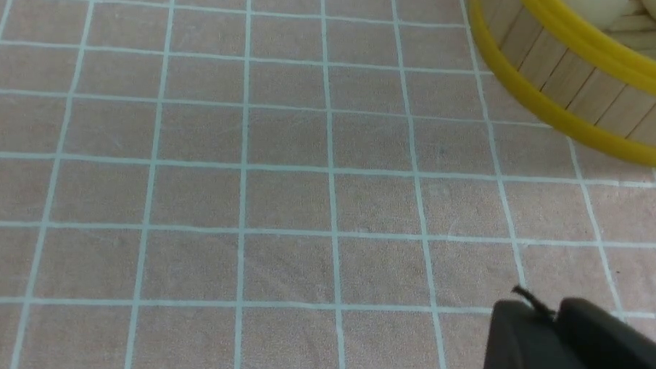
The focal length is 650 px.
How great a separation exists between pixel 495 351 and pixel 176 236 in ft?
0.747

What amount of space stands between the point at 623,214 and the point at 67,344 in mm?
293

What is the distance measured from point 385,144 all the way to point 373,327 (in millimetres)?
108

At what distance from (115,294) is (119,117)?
104 mm

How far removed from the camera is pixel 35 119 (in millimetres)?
342

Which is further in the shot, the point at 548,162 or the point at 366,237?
the point at 548,162

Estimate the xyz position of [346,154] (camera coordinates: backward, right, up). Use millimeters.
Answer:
(-361, 10, 17)

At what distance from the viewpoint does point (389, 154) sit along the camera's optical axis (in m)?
0.366

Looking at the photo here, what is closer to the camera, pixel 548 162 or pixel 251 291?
pixel 251 291

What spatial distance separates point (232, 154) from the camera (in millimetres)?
349

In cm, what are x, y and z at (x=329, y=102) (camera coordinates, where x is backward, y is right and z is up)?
(-38.0, 0.1, 4.8)

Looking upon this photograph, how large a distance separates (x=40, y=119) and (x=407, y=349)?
0.731 feet

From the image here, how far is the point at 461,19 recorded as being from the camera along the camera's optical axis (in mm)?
436

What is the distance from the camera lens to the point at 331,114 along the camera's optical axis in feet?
1.230

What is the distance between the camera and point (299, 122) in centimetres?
36.8

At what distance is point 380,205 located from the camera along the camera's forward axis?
13.63 inches

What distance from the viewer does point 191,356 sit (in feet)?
0.945

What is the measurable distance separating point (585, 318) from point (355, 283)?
0.215 meters

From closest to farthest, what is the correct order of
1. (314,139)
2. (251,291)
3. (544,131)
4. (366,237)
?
(251,291), (366,237), (314,139), (544,131)

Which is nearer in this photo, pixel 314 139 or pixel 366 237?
pixel 366 237

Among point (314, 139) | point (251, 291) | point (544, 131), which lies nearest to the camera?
point (251, 291)

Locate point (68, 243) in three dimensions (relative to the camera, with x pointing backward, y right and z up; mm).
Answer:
(-307, -124, -28)

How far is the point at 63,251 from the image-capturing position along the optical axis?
305 mm
